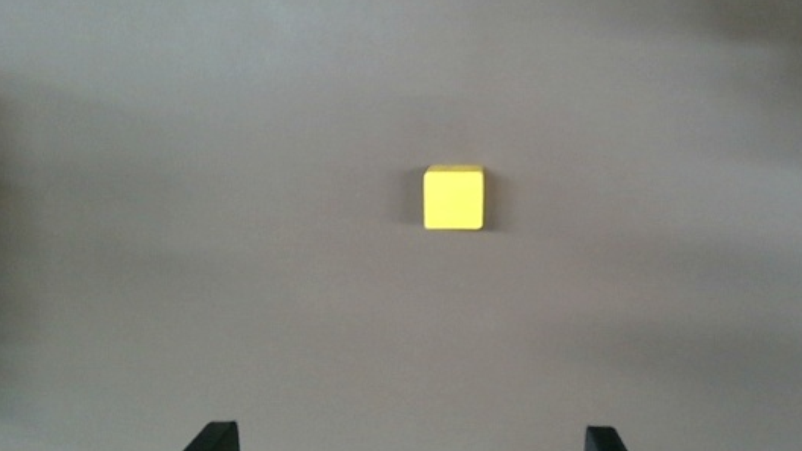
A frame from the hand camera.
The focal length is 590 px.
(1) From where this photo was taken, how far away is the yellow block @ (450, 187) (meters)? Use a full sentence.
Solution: In camera coordinates, the yellow block @ (450, 187) has a depth of 0.500 m.
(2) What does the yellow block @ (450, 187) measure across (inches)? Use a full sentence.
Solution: To fit around the yellow block @ (450, 187), the fingers should spread 2.0 in.
